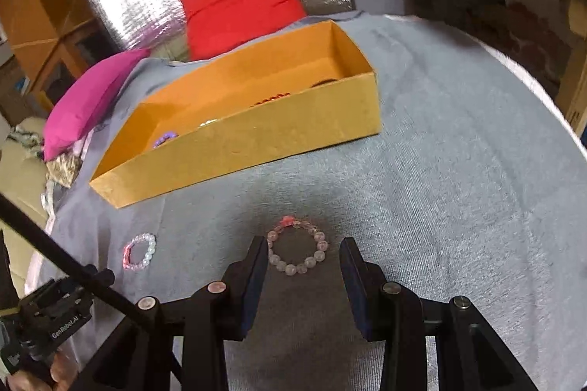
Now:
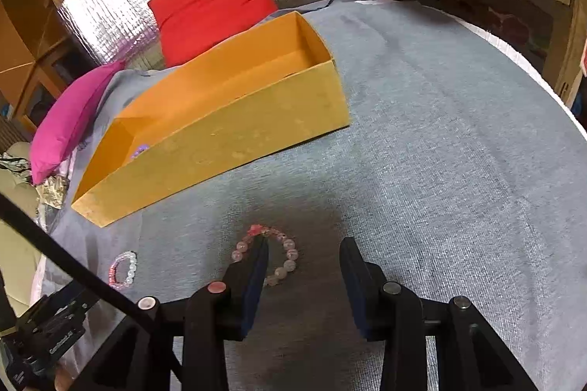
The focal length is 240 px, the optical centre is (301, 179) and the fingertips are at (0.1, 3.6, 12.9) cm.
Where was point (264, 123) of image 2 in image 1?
[301, 123]
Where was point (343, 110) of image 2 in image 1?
[377, 118]
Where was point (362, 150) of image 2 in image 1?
[390, 157]
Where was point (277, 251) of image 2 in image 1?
[307, 242]
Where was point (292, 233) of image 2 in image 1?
[322, 227]
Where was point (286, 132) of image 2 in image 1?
[321, 134]
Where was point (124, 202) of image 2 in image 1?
[147, 185]
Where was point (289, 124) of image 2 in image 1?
[326, 127]
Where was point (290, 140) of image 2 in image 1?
[323, 141]
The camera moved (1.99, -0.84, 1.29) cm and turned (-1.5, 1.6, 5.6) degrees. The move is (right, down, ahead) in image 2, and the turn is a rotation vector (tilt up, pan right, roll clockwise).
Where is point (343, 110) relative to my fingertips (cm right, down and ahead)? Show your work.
In image 1: (377, 118)
Lens distortion: too large to triangulate
Depth ≈ 17.8 cm
Right of the camera ≈ 3.2 cm
Down from the camera ≈ -5.4 cm
Offset = (right, down, depth) − fingertips = (3.2, -5.4, 17.8) − (0.1, 3.6, 12.9) = (3.1, -9.0, 4.9) cm
Is that point where the fingertips would close? no
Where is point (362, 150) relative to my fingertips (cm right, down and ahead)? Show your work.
In image 1: (390, 157)
Lens distortion: too large to triangulate
Depth ≈ 18.0 cm
Right of the camera = (x − centre x) × depth ÷ focal length = (362 − 301) × 18.0 ÷ 240 = 4.6 cm
Down from the camera = (y − centre y) × depth ÷ focal length = (150 − 179) × 18.0 ÷ 240 = -2.2 cm
Offset = (right, down, depth) − fingertips = (4.6, -2.2, 18.0) − (0.1, 3.6, 12.9) = (4.5, -5.8, 5.1) cm
Is that point where the fingertips would close? no
